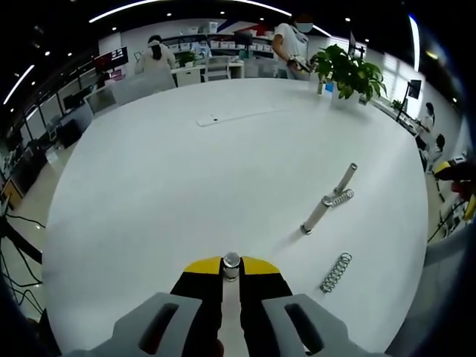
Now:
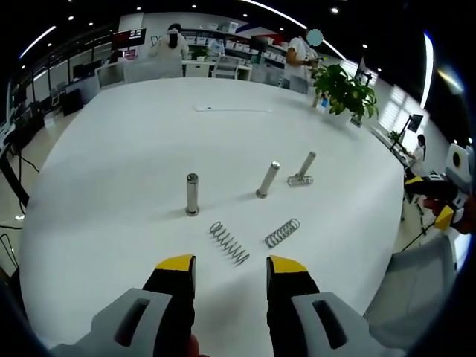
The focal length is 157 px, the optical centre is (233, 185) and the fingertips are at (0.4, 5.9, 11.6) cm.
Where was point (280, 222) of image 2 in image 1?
[331, 261]
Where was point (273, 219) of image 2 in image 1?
[323, 259]
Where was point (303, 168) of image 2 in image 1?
[341, 183]
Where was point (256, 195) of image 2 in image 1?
[302, 232]
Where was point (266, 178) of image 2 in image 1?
[314, 214]
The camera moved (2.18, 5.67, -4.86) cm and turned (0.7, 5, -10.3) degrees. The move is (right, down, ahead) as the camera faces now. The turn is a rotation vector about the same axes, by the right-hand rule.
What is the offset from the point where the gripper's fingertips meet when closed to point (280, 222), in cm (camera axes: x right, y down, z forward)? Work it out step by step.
In image 1: (331, 261)
Lens distortion: too large to triangulate
Depth by eye ≈ 20.0 cm
Right of the camera = (x − centre x) × depth / focal length = (280 − 233) × 20.0 / 157 = 6.0 cm
Down from the camera = (y − centre y) × depth / focal length = (222 − 185) × 20.0 / 157 = 4.7 cm
From the fingertips = (right, down, depth) − fingertips = (6.0, 4.7, 20.0) − (0.4, 5.9, 11.6) = (5.6, -1.2, 8.4) cm
Between the fingers? no
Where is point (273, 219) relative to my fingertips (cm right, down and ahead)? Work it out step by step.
In image 1: (323, 259)
Lens distortion: too large to triangulate
Depth by eye ≈ 20.1 cm
Right of the camera ≈ 5.2 cm
Down from the camera ≈ 4.5 cm
From the fingertips = (right, down, depth) − fingertips = (5.2, 4.5, 20.1) − (0.4, 5.9, 11.6) = (4.8, -1.4, 8.5) cm
Between the fingers? no
